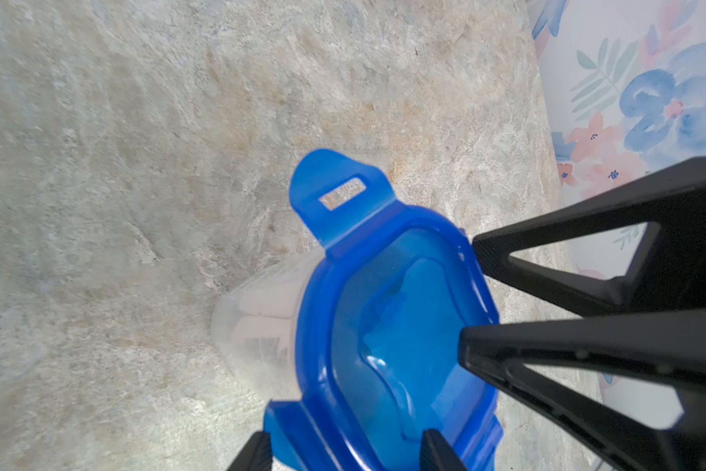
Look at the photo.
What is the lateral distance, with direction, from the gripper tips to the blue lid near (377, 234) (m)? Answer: right by 0.009
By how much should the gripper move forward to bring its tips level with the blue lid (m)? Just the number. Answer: 0.025
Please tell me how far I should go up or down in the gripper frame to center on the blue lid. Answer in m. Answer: up by 0.051
